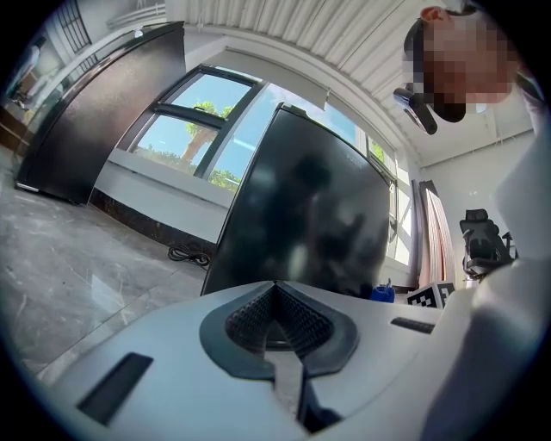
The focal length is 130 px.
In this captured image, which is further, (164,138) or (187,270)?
(164,138)

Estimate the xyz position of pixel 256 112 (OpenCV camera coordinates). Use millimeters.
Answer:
(-188, -1100, 1129)

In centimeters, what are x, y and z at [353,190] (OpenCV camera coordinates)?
(17.4, -6.0, 25.8)

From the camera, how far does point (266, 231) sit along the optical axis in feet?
0.636

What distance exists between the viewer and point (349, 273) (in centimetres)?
23.8

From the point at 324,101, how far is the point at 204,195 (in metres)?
1.963

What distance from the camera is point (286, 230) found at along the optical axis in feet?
0.666

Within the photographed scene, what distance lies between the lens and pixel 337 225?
0.770 ft

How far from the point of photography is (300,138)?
231mm

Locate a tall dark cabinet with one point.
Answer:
[95,112]

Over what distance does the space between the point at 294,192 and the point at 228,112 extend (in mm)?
1408

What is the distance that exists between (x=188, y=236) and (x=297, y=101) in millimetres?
1860

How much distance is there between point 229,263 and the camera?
174mm

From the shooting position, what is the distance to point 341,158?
25.5cm

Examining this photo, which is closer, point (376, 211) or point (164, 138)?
point (376, 211)

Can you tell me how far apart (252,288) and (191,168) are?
46.50 inches

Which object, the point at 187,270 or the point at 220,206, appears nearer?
the point at 187,270

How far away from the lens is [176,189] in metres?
0.588

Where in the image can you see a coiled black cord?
(184, 255)
